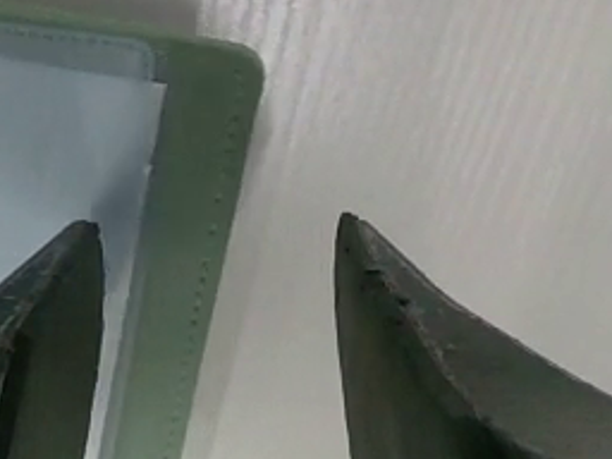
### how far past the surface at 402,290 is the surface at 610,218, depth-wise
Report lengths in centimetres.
9.2 centimetres

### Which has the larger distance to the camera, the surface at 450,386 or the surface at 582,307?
the surface at 582,307

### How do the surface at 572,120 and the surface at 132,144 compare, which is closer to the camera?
the surface at 132,144

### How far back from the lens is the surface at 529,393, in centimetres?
8.6 centimetres

